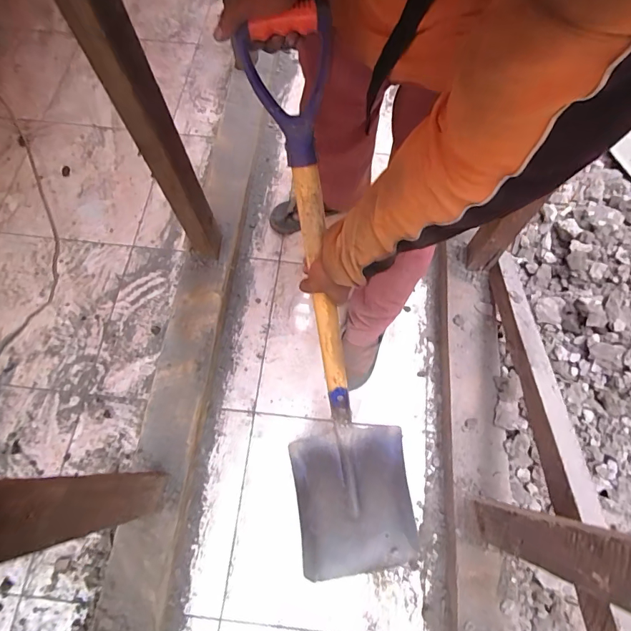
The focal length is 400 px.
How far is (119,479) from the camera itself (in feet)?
2.136

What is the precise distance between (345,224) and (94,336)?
0.837 metres

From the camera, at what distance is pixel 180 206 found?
788mm

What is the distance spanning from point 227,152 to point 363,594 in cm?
112.5

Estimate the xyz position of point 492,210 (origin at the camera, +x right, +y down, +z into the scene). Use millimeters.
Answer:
(165, -98, 366)

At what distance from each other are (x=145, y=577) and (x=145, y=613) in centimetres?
5.8

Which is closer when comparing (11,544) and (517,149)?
(517,149)

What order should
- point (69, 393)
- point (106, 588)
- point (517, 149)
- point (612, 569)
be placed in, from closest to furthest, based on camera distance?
point (517, 149)
point (612, 569)
point (106, 588)
point (69, 393)

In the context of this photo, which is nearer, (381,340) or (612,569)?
(612,569)

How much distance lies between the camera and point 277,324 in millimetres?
1042

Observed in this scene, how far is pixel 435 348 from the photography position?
3.329 ft

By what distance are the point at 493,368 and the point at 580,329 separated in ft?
0.639

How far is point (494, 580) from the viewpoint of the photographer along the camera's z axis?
0.767m

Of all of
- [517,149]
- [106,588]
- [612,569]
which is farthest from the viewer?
[106,588]

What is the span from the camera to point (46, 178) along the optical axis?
3.847 feet

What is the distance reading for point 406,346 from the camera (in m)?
1.024

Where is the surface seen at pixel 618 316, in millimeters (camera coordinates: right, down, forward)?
(609, 1, 790)

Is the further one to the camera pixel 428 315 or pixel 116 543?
pixel 428 315

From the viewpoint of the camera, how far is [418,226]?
16.59 inches

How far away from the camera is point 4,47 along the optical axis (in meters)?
1.352

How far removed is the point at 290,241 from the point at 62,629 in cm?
99.3

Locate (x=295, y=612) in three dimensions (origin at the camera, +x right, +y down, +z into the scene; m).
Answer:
(-0.041, 0.610, 0.839)

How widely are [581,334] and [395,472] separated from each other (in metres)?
0.492
